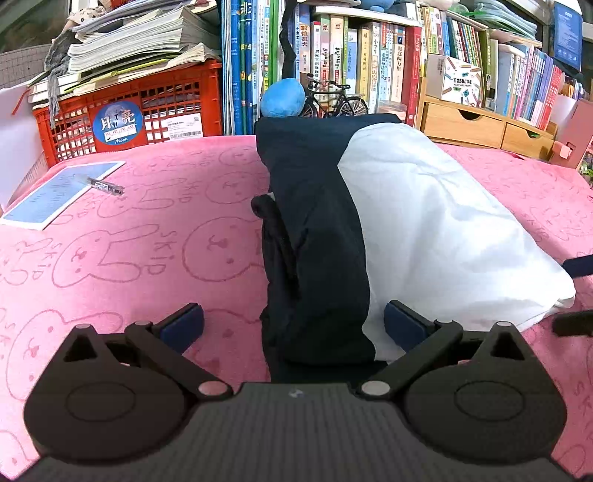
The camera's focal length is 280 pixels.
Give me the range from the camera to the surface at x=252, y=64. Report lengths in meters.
0.362 m.

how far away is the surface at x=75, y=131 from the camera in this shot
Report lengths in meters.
0.338 m.

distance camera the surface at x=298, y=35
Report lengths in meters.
0.360 m.

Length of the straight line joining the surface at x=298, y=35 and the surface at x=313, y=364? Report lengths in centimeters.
46.1 cm.

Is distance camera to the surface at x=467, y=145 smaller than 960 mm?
Yes.

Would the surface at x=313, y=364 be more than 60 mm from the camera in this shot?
Yes.

